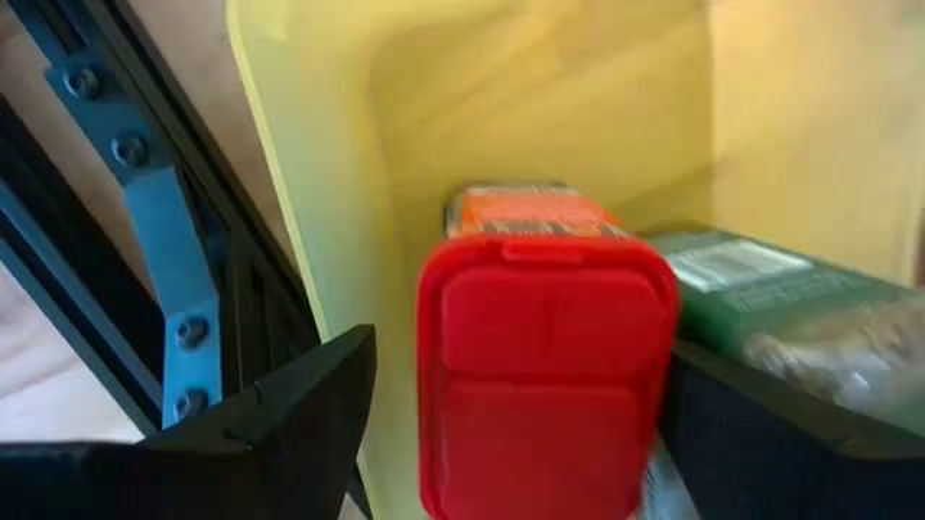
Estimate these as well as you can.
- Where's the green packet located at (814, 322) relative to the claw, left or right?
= right
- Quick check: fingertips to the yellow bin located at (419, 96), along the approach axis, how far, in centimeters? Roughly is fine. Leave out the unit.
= 6
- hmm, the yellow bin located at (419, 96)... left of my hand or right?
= left
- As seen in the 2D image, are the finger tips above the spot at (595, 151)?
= no
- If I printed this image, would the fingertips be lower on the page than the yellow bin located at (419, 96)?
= yes
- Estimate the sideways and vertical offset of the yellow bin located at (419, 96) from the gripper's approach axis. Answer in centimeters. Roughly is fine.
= left: 3 and up: 5
